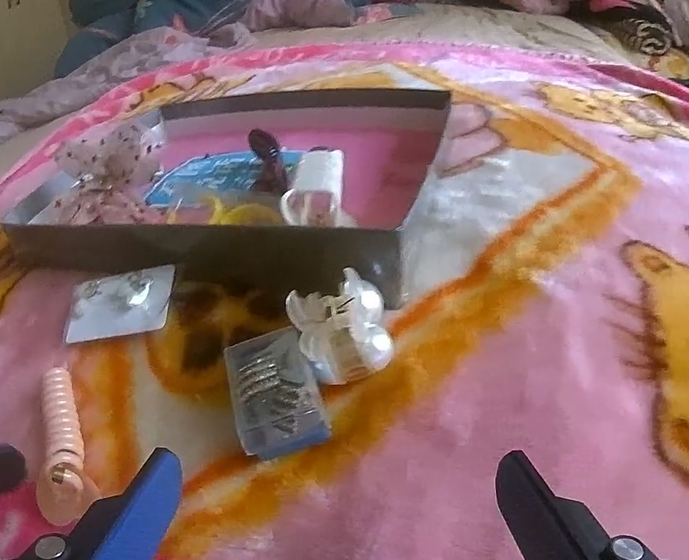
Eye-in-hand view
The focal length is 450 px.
Guess how far pixel (x=505, y=285) is from the lens. I need it in cm. Leave out the unit. 20.3
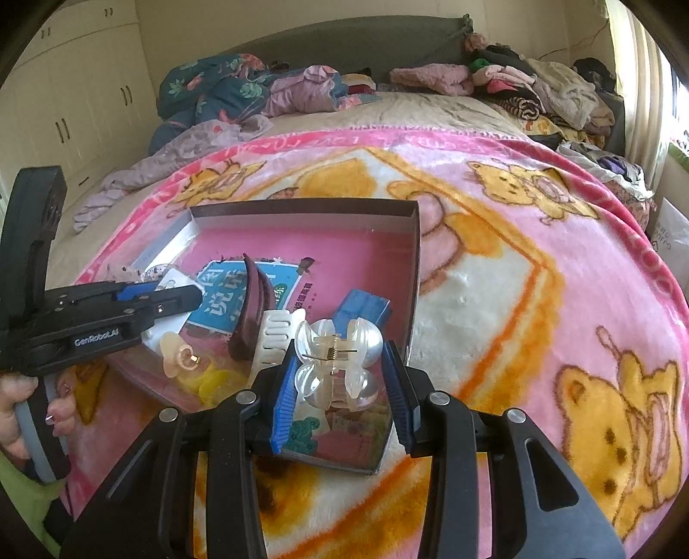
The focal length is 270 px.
Guess how far pixel (x=559, y=326) is from the lens. I need it in cm. Leave out the unit. 15.7
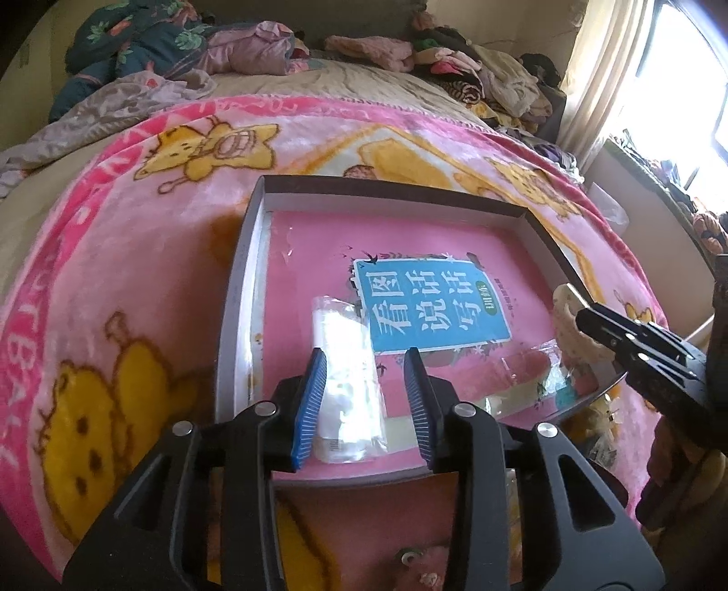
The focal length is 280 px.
Guess how far pixel (x=321, y=528) is from the lens. I need it in cm. Leave out the unit. 10.5
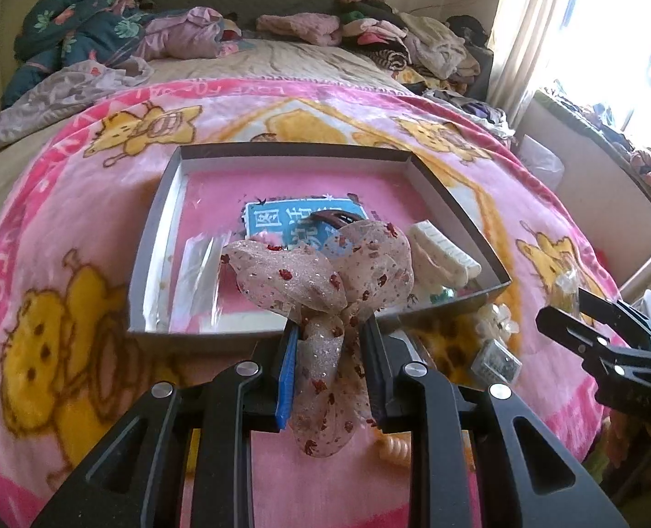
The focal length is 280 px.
Guess how far pixel (x=305, y=65) is from the lens. I need it in cm. Leave out the unit. 81.0
